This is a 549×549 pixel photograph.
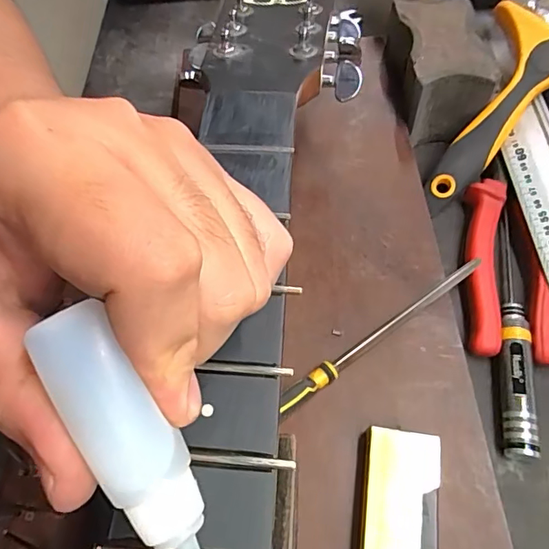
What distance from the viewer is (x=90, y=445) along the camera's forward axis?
114 mm

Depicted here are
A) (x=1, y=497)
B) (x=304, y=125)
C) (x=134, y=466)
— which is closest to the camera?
(x=134, y=466)

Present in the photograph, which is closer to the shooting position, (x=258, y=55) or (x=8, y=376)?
(x=8, y=376)

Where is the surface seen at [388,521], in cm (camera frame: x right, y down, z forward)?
(5.2, 11.2, 22.8)

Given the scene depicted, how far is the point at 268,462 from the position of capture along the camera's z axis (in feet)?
0.497

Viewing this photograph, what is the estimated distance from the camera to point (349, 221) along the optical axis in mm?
324

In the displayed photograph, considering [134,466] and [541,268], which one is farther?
[541,268]

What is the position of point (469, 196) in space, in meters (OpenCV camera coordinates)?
(0.135, -0.055, 0.340)

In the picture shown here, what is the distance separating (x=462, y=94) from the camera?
1.121 feet

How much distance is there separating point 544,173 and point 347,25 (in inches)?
6.44

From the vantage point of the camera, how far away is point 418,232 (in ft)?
1.034

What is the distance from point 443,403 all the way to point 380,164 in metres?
0.168

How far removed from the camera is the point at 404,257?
30.8cm

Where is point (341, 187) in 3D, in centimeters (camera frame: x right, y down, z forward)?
(4.6, -6.2, 34.0)

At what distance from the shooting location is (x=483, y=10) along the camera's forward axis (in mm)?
382

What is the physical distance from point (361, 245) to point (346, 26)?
14.9 cm

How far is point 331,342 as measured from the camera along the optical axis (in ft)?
0.923

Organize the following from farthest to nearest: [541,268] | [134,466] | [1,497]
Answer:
[541,268], [1,497], [134,466]

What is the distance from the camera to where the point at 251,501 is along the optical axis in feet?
0.483

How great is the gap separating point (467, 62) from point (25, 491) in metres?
0.377

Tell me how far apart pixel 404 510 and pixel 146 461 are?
0.158 m
